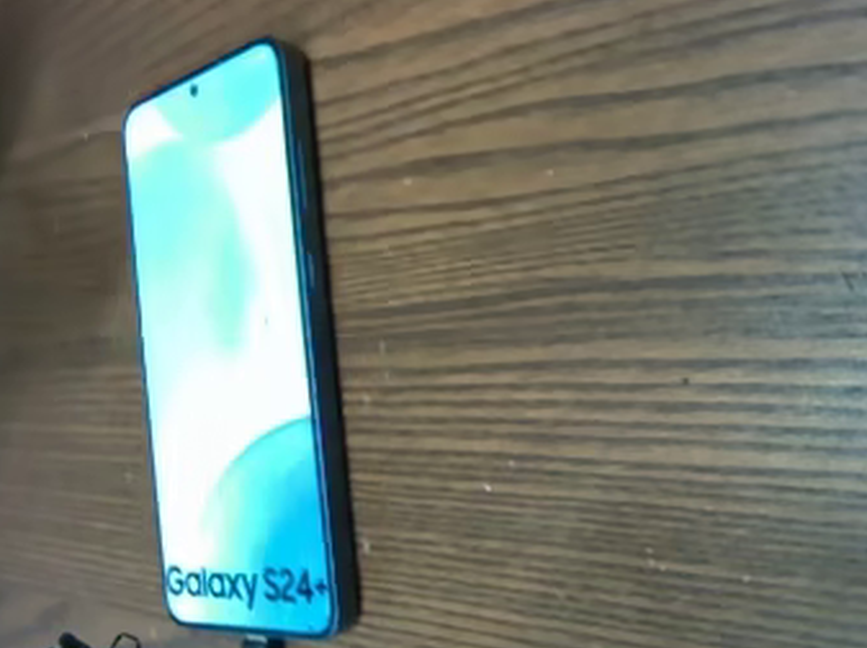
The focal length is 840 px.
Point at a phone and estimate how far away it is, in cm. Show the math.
Pixel: (248, 441)
Opposite edges: (210, 65), (264, 633)
Apparent span = sqrt((264 - 210)^2 + (633 - 65)^2) = 571 px
Physical span ≈ 15.5 cm
Depth = focal length * physical span / apparent span = 840 * 15.5 / 571 = 22.8 cm
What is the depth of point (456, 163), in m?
0.196
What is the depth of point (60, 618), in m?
0.293
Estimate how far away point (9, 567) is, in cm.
31.2
